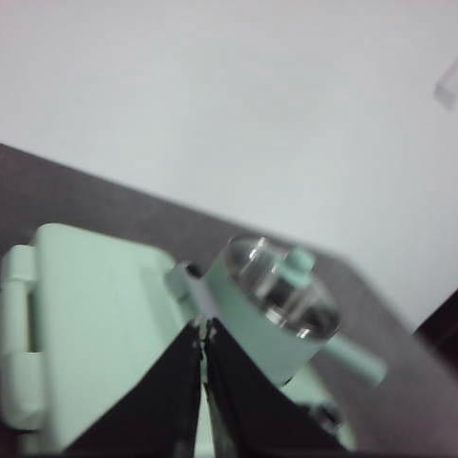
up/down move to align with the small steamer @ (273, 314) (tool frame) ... 16 cm down
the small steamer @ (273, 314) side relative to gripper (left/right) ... right
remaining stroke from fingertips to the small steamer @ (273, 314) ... 26 cm
